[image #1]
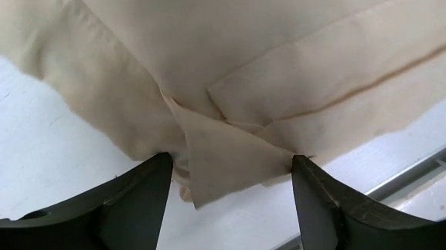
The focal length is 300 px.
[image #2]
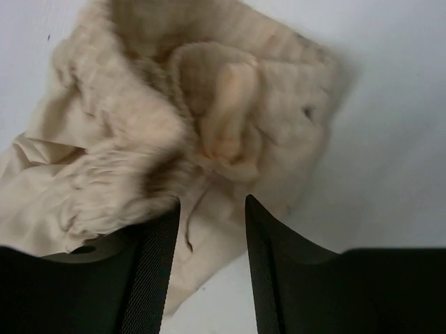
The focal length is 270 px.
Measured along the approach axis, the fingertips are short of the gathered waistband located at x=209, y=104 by 46 mm.
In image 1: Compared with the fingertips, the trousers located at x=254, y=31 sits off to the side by 11 mm right.
